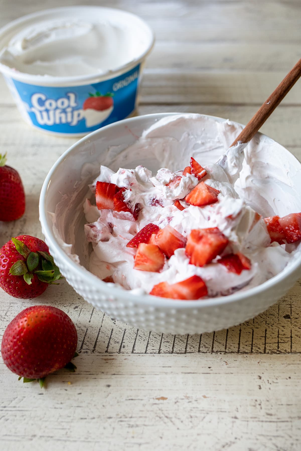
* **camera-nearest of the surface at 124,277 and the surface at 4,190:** the surface at 124,277
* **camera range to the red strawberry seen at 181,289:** 34.7 cm
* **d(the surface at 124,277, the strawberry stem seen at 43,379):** 7.4 cm
